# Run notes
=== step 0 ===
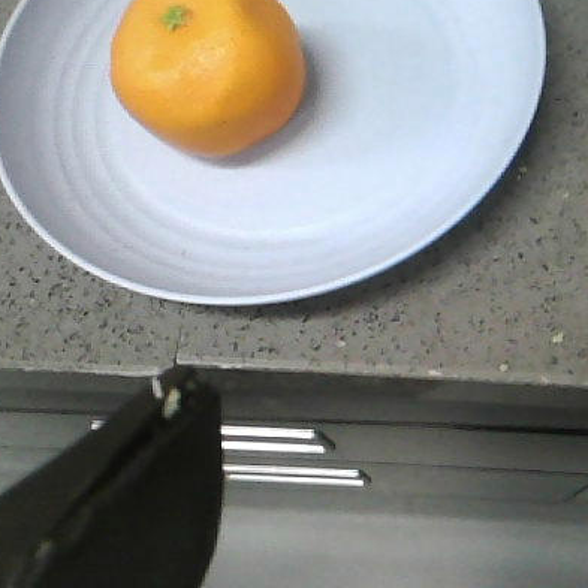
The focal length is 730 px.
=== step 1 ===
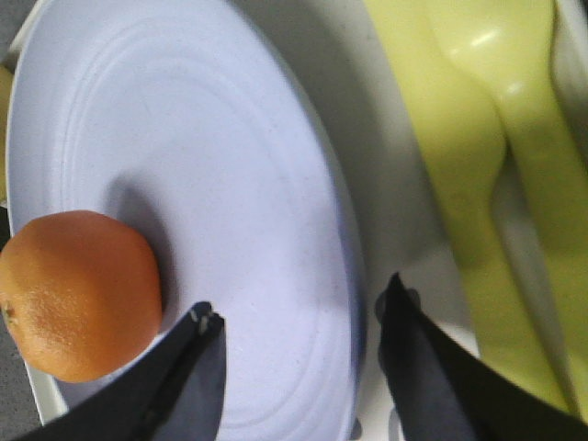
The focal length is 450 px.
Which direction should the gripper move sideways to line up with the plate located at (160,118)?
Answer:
left
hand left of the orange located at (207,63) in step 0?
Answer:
No.
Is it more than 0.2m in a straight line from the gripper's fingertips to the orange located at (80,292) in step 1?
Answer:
No.
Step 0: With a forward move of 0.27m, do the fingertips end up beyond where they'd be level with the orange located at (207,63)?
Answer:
Yes.
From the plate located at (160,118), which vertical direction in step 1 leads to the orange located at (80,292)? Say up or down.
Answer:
down
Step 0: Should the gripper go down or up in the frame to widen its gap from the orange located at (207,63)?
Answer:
down
